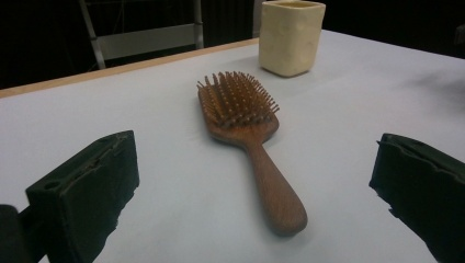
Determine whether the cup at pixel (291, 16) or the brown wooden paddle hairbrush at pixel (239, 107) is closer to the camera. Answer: the brown wooden paddle hairbrush
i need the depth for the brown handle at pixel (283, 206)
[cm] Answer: around 17.3 cm
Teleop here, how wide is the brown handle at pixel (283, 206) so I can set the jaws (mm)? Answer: around 25 mm
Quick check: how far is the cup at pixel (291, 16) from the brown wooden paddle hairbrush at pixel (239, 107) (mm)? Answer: around 188 mm
